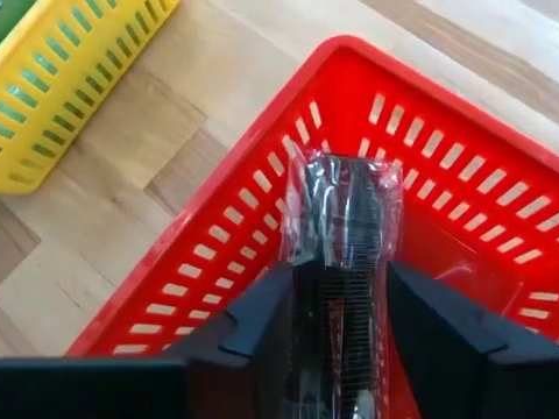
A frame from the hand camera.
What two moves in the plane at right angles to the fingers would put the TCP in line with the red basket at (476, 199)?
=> right: 0.044 m, up: 0.016 m
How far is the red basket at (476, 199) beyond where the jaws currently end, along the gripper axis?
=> 0.022 m
